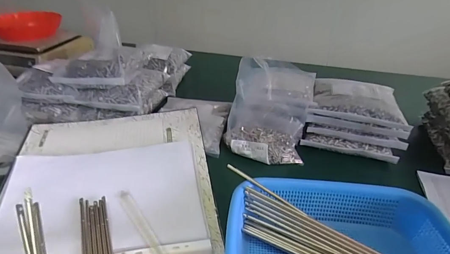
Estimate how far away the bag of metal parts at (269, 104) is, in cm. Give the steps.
Endpoints: (276, 60), (261, 162)
Actual span ≈ 21.9 cm
Span in pixels = √((276 - 261)² + (162 - 60)²) = 103 px
Focal length ≈ 290 px
Distance = focal length × actual span / span in pixels = 290 × 21.9 / 103 = 61.7 cm
